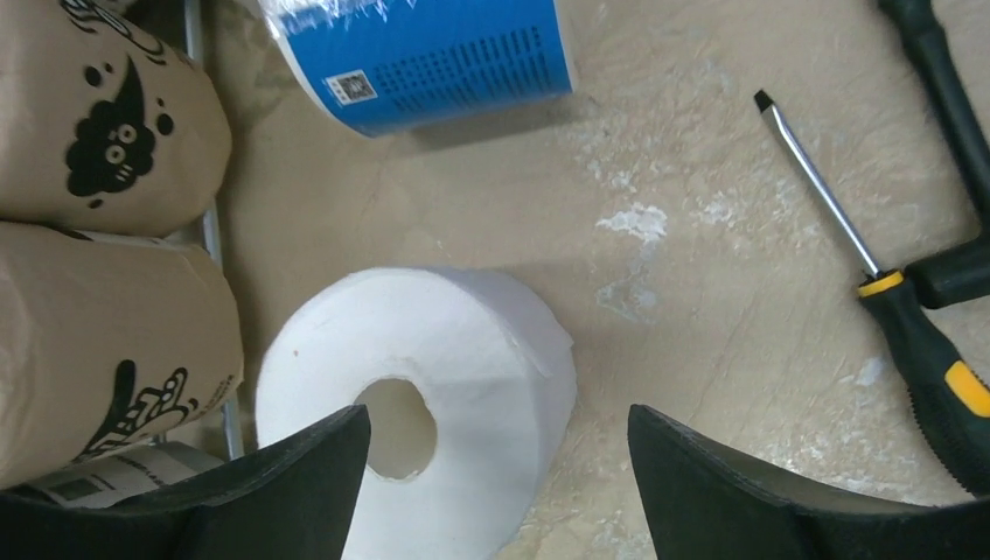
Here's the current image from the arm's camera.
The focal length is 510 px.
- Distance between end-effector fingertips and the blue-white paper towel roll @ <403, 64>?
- Approximately 13.0 cm.
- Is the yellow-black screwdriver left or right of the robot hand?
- Right.
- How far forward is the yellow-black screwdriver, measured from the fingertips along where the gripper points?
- Approximately 3.5 cm.
